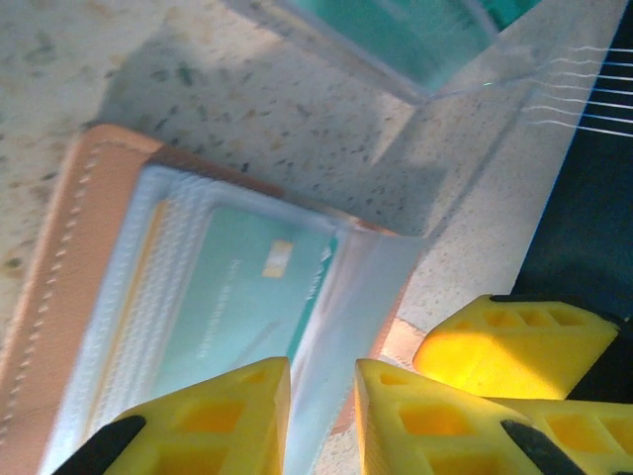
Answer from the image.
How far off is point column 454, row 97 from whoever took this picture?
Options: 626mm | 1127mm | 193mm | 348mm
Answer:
193mm
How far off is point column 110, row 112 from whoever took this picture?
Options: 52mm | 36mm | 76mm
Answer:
76mm
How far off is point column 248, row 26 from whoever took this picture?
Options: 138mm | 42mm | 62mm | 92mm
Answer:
92mm
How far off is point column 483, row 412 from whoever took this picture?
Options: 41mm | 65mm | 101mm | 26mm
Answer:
65mm
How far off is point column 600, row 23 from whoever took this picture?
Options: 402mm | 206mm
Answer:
402mm
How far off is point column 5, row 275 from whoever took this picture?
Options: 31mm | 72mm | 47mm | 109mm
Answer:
72mm
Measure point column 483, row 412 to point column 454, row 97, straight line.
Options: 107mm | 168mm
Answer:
168mm
